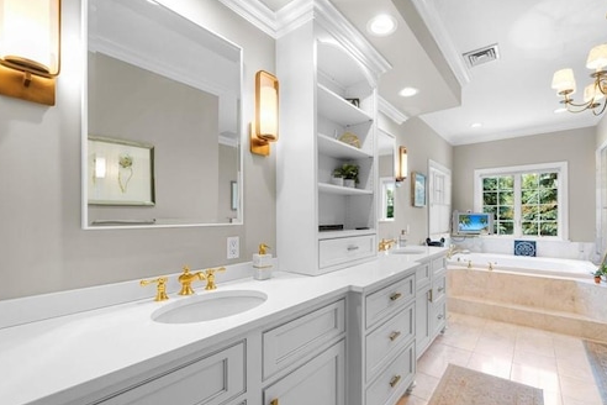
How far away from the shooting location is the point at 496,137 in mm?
4640

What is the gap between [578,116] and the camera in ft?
12.1

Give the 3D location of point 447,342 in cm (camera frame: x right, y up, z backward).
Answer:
(136, -131, -240)

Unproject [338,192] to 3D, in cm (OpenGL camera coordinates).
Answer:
(27, 7, -195)

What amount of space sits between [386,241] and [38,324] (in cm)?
239

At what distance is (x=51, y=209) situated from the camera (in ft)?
3.48

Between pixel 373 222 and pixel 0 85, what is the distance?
187 centimetres

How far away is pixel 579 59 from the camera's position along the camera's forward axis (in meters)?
2.42

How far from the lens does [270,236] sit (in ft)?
5.62

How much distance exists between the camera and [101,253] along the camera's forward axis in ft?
3.77

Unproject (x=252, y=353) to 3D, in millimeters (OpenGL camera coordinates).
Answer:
(-154, -492, -908)

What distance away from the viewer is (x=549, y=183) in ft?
13.8

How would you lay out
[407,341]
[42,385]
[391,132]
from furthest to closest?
1. [391,132]
2. [407,341]
3. [42,385]

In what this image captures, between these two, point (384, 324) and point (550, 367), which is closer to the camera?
point (384, 324)

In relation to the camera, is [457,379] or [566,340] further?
[566,340]

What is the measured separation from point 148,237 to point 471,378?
227 centimetres

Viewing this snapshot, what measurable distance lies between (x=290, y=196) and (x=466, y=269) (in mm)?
2735

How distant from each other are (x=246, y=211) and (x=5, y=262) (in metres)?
0.88

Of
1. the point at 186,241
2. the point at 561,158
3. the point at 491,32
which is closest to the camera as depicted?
the point at 186,241

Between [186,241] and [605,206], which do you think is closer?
[186,241]

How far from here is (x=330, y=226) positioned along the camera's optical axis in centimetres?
191

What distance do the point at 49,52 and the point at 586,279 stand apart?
171 inches

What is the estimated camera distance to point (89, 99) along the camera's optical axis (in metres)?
1.15
